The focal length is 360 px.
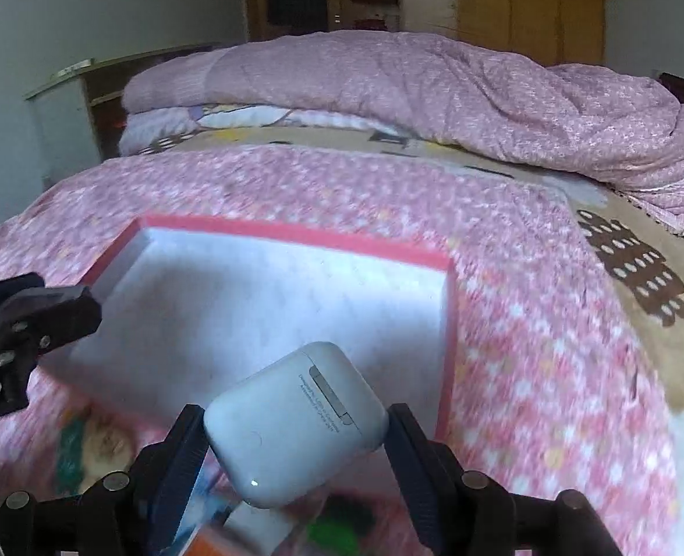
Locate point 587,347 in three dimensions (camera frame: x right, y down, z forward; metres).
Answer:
(0.203, 0.049, 0.239)

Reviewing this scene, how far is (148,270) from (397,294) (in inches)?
8.52

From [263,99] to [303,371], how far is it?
0.744 m

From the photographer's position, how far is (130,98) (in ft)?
2.497

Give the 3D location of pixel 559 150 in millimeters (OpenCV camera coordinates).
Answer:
(379, -227, 509)

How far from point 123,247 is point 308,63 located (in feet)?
2.000

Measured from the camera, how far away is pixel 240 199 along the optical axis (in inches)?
15.12

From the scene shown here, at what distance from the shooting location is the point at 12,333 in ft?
0.292

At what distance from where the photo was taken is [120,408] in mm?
194

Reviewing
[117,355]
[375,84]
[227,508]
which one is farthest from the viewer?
[375,84]

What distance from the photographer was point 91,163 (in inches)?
46.80

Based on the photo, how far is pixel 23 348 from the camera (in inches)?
3.52

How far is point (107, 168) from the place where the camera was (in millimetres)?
527

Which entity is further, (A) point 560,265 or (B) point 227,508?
(A) point 560,265

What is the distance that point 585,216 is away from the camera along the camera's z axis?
476 millimetres

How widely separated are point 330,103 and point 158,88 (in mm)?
449

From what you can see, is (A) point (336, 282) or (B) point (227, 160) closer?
(A) point (336, 282)

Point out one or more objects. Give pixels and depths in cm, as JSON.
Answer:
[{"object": "white earbud case", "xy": [298, 415], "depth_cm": 9.9}]
